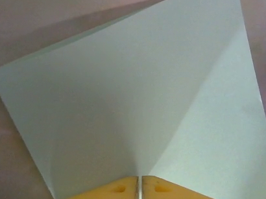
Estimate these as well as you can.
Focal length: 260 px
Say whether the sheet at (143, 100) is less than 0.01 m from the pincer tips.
No
